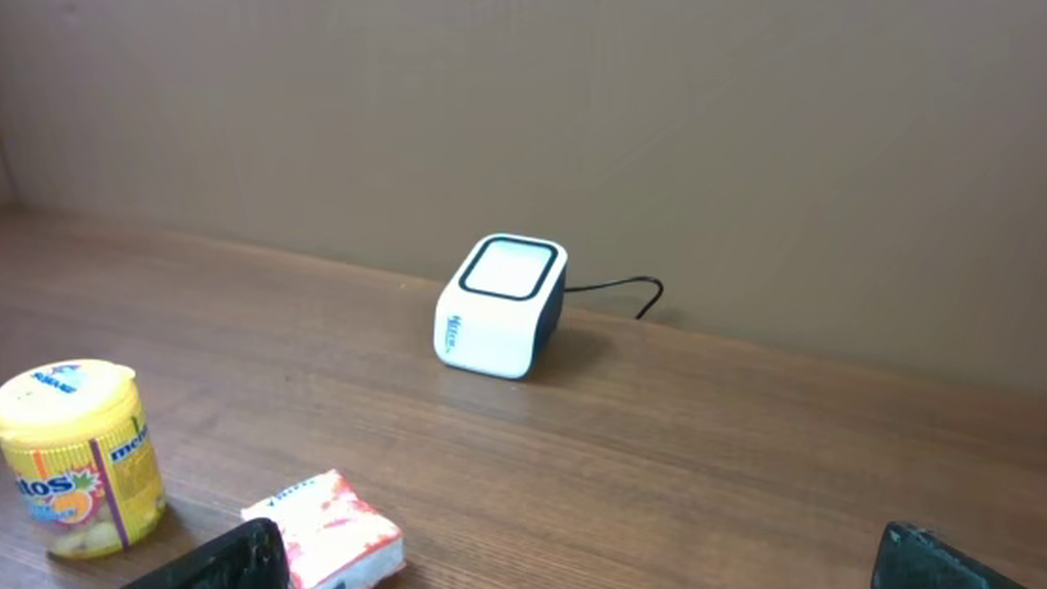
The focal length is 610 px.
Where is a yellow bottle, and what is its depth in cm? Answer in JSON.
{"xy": [66, 411], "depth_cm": 29.1}
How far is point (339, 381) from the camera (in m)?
0.493
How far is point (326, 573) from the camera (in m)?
0.283
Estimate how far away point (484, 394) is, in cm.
49.2
